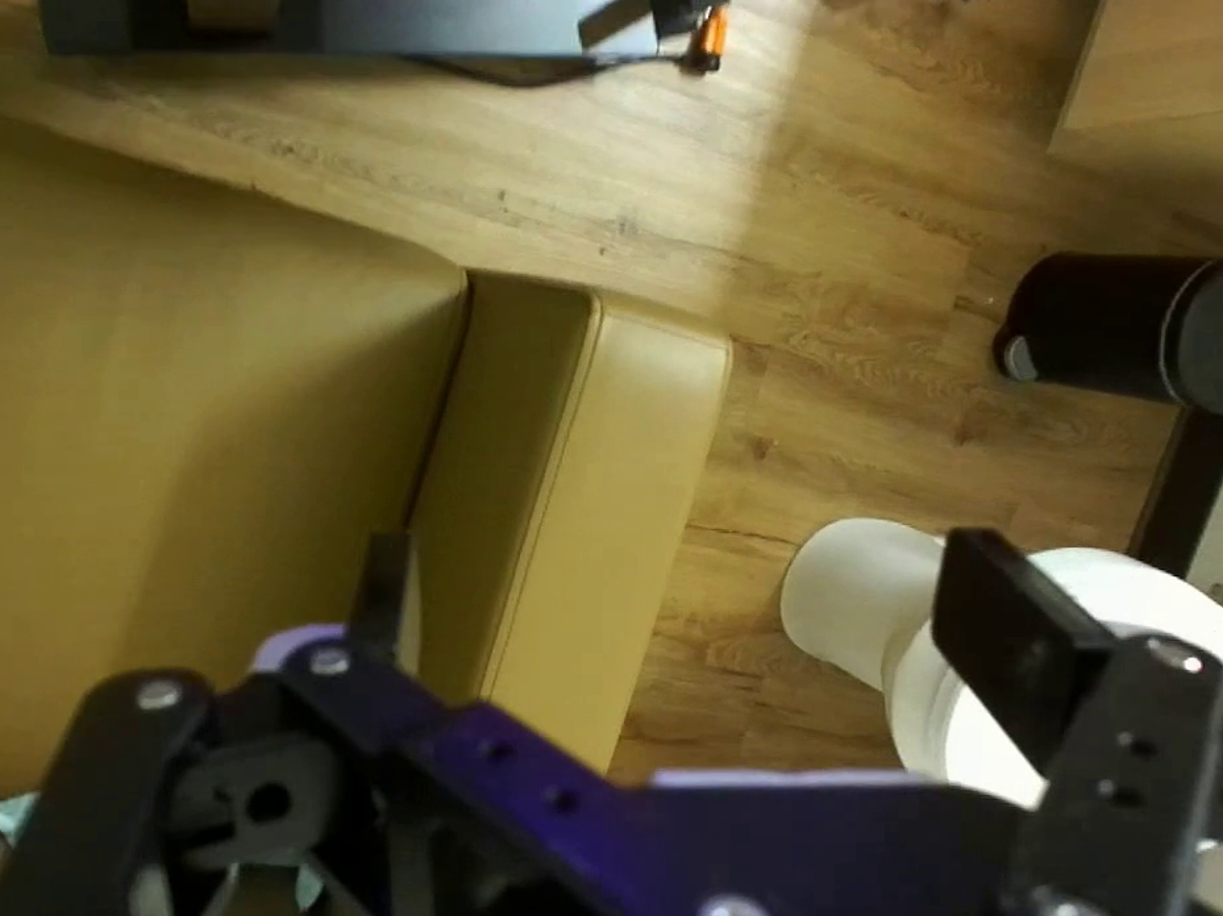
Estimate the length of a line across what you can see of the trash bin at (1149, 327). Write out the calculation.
Real size: about 18.5 cm
Opposite edges: (1139, 396), (1162, 257)
Apparent size = sqrt((1162 - 1139)^2 + (396 - 257)^2) = 141 px
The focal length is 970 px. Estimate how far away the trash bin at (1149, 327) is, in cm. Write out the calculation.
Depth = focal length * real size / apparent size = 970 * 18.5 / 141 = 127.3 cm
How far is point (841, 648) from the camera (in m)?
1.374
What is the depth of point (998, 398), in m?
1.515
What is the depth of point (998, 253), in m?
1.454
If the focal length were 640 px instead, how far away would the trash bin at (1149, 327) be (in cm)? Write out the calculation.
Depth = focal length * real size / apparent size = 640 * 18.5 / 141 = 84.0 cm
